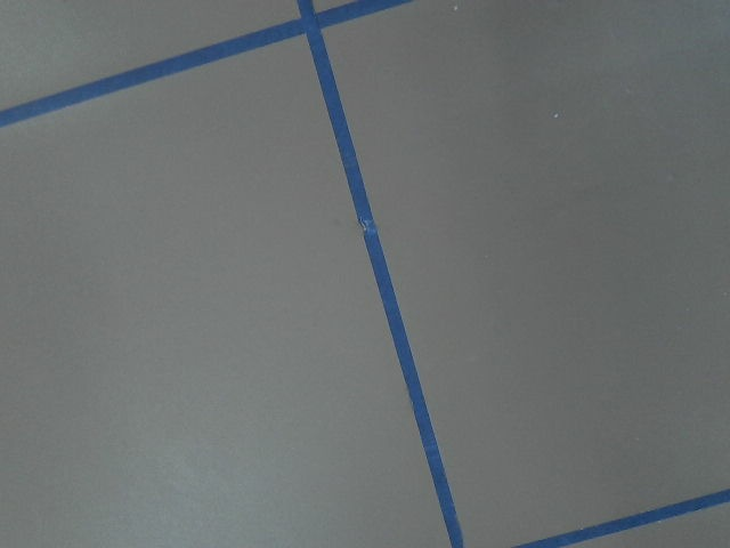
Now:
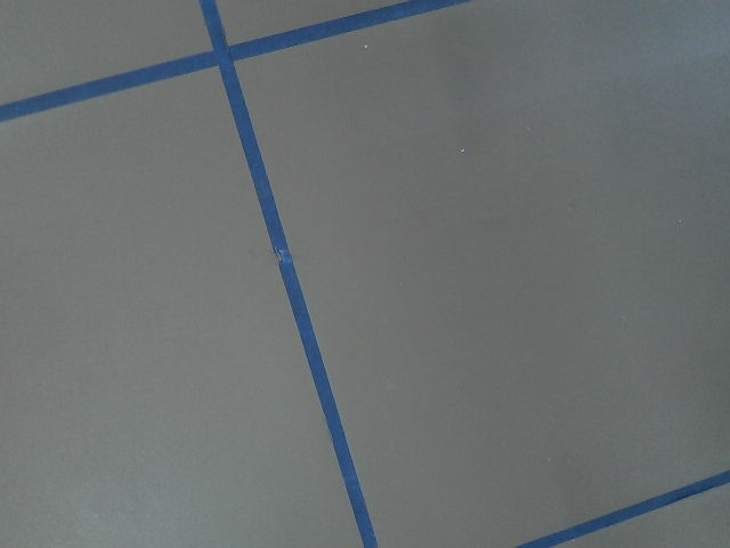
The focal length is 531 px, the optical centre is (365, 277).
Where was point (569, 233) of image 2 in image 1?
[670, 203]
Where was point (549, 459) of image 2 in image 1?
[637, 439]
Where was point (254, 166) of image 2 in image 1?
[341, 135]
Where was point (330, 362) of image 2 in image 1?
[412, 333]
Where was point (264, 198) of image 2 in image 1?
[349, 167]
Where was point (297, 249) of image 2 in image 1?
[381, 219]
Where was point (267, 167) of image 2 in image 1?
[353, 136]
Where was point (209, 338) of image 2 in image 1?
[295, 306]
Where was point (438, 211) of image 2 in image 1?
[528, 180]
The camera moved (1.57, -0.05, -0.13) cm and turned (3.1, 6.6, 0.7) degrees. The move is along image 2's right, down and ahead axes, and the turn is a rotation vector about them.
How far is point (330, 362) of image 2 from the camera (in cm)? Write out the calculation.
Match in image 1: (412, 333)
Lens distortion: small
Corrected for the turn = (412, 333) rotated by (-3.1, -6.6, -0.7) degrees = (352, 362)
Disparity in x = 352 − 330 = 22 px
Pixels from centre = 352 − 365 = -13 px
Depth = (focal length × move right − pixels from centre × move ahead) ÷ disparity = (531 × 1.57 − (-13) × (-0.13)) ÷ 22 = (833.67 − 1.69) ÷ 22 = 831.98 ÷ 22 = 37.8 cm
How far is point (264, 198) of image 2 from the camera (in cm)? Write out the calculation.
Match in image 1: (349, 167)
Lens distortion: small
Corrected for the turn = (349, 167) rotated by (-3.1, -6.6, -0.7) degrees = (287, 196)
Disparity in x = 287 − 264 = 23 px
Pixels from centre = 287 − 365 = -78 px
Depth = (focal length × move right − pixels from centre × move ahead) ÷ disparity = (531 × 1.57 − (-78) × (-0.13)) ÷ 23 = (833.67 − 10.14) ÷ 23 = 823.53 ÷ 23 = 35.8 cm
